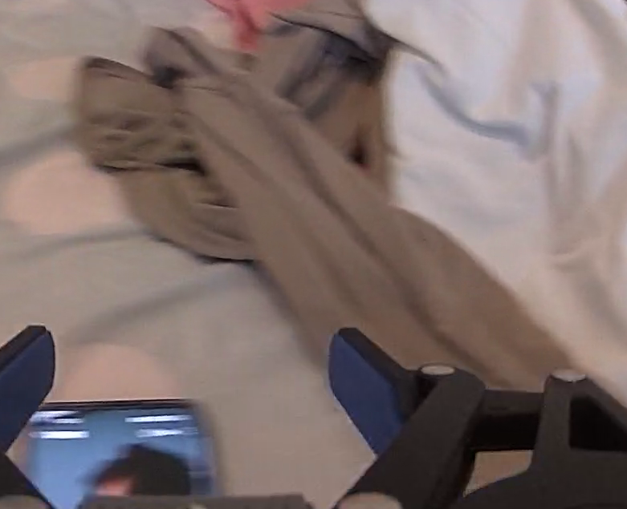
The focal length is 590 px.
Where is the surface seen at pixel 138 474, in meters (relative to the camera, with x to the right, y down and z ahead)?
(-0.063, 0.085, 0.212)

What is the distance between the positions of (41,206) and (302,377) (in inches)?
6.65

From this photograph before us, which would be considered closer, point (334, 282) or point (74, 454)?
point (74, 454)

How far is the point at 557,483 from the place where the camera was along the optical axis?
67mm

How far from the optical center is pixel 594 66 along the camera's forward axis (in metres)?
0.274

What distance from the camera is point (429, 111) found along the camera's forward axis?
305mm

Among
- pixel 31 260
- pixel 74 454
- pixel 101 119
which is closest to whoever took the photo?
pixel 74 454

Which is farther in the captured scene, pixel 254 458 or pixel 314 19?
pixel 314 19

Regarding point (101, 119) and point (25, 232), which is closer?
point (25, 232)

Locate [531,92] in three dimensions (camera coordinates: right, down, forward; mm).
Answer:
(111, -77, 279)

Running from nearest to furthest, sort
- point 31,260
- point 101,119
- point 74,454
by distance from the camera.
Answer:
1. point 74,454
2. point 31,260
3. point 101,119

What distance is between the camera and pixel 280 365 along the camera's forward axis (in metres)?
0.275

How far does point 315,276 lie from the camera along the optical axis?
0.286 metres

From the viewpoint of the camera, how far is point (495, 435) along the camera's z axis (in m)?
0.087

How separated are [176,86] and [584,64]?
24.2 cm

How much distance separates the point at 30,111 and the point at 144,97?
3.33 inches

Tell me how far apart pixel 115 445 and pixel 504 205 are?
0.206 m

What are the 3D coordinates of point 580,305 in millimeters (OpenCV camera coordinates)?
(117, 24, 244)

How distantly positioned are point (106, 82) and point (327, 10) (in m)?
0.155

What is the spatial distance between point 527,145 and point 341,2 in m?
0.154

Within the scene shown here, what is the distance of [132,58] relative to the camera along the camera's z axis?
1.458 ft

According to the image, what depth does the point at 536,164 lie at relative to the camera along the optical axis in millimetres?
280

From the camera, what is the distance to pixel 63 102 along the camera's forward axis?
381mm
